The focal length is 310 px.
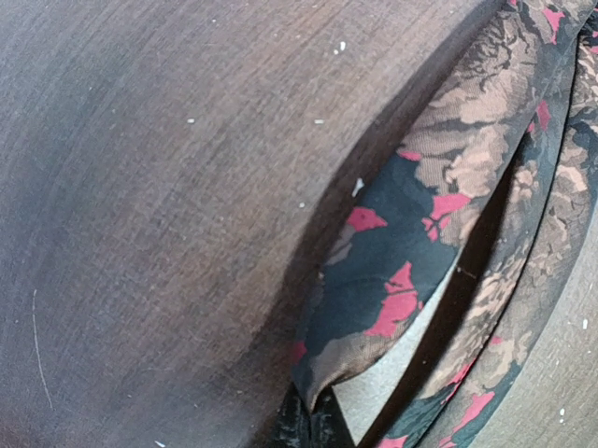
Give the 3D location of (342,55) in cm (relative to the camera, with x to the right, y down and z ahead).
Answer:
(1.2, -5.8, 9.2)

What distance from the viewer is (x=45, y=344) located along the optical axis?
0.090 m

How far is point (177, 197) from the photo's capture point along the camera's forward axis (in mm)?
91

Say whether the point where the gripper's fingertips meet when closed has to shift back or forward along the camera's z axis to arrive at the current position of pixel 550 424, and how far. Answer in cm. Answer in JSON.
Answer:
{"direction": "forward", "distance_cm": 1.7}

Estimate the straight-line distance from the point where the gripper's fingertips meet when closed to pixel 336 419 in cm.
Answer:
2.5

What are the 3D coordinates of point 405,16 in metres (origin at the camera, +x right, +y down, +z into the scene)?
(0.036, -0.079, 0.092)

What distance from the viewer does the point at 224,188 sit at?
0.302 ft

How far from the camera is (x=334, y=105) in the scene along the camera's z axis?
93 millimetres

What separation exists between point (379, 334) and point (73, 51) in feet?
0.485

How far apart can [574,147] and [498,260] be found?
0.063 metres

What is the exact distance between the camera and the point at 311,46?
91 millimetres

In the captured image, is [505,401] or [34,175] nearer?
[34,175]

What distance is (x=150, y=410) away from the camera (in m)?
0.095

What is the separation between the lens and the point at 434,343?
100 mm

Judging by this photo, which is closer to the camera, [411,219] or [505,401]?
[411,219]

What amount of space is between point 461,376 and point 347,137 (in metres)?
0.093

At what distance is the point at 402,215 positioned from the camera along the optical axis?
0.279 ft

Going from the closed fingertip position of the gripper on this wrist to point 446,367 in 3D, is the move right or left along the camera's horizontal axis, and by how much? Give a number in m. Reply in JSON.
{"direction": "right", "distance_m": 0.048}

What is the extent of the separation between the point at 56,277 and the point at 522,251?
0.560 feet

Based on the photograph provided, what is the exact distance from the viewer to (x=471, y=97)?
0.087 m

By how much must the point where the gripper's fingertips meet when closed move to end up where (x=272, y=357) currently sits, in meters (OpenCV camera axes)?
(-0.012, -0.013, 0.004)

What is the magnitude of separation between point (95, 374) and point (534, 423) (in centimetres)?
19.9

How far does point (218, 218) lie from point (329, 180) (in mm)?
36

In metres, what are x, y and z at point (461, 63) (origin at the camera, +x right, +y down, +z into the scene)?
(0.053, -0.059, 0.089)
